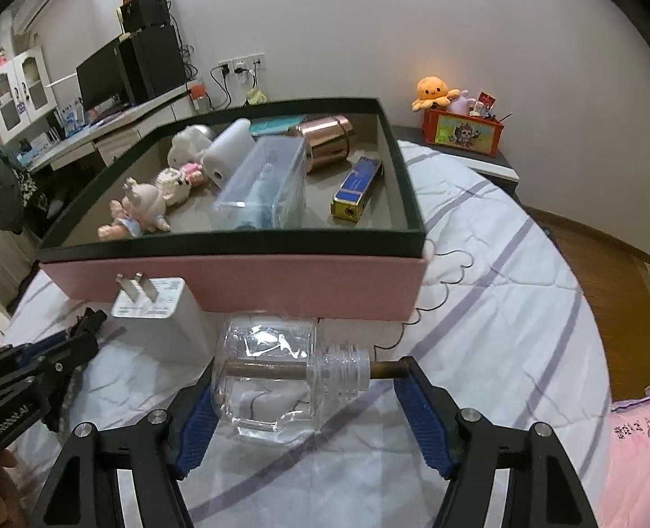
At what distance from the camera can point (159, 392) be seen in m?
0.119

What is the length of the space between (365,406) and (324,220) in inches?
5.08

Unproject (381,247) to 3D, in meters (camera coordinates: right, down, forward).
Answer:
(0.023, -0.007, 0.111)

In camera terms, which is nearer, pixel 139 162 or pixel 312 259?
pixel 312 259

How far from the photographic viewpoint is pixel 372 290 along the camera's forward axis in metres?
0.127

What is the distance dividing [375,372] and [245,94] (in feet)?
4.786

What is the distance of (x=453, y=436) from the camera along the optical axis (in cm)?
6.0

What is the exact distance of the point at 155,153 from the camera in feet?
0.946

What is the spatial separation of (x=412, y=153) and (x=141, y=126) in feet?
3.584

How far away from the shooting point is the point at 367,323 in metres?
0.144

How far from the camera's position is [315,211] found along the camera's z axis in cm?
20.7

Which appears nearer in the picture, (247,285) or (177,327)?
(177,327)

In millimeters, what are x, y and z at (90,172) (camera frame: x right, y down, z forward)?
(-1585, -690, 1325)

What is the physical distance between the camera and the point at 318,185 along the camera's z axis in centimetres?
23.3

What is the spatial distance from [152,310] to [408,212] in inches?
5.00

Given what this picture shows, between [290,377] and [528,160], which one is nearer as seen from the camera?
[290,377]

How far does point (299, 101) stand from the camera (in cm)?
26.9
